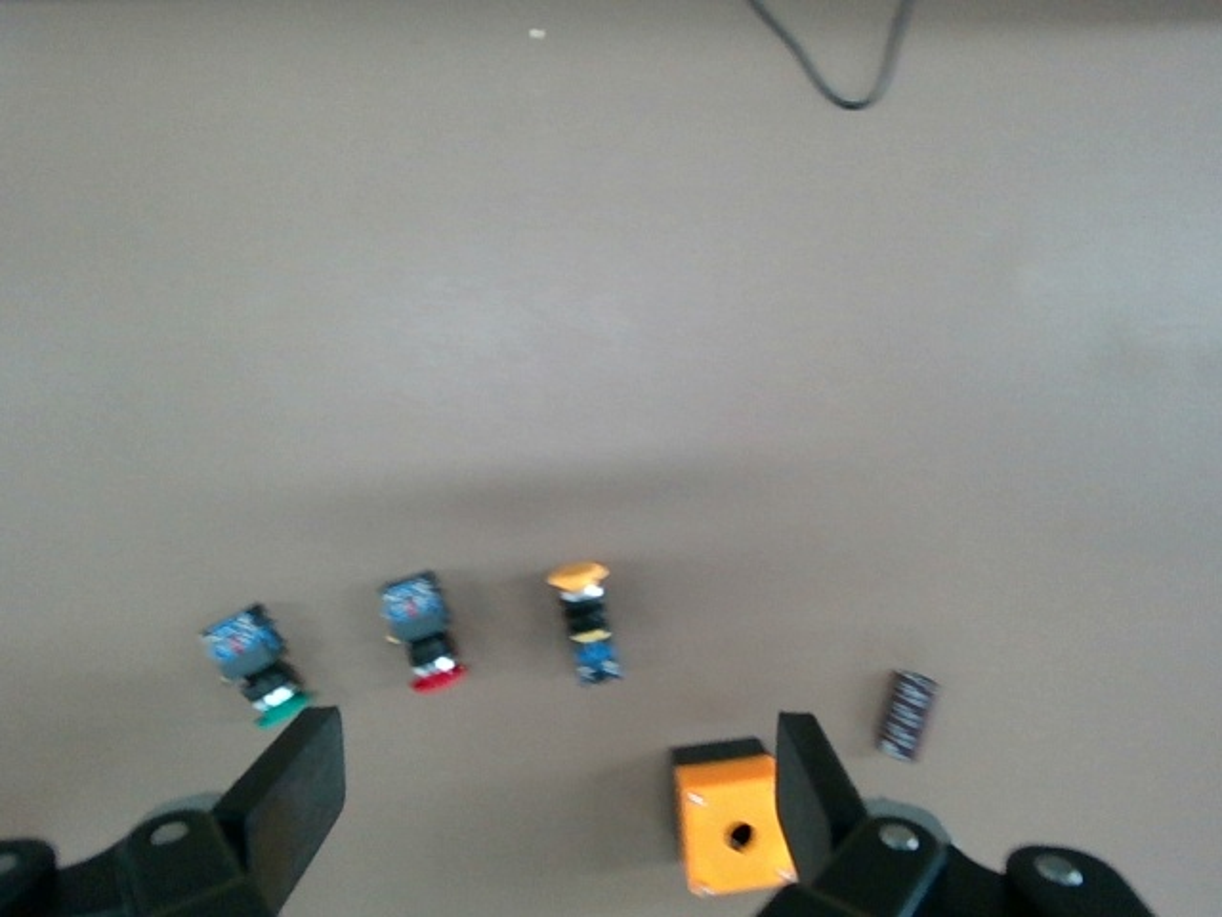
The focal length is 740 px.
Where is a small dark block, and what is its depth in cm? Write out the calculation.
Pixel: (909, 713)
Edges: (891, 757), (917, 673)
Size in pixels = √((917 − 891)² + (757 − 673)²) = 88 px
True size ≈ 6.7 cm
Depth = focal length × true size / size in pixels = 740 × 6.7 / 88 = 56.3 cm
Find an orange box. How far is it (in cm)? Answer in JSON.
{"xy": [736, 841], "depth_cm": 51.3}
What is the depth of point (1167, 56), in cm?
54.5
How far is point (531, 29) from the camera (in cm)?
49.3
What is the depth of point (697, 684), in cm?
55.5
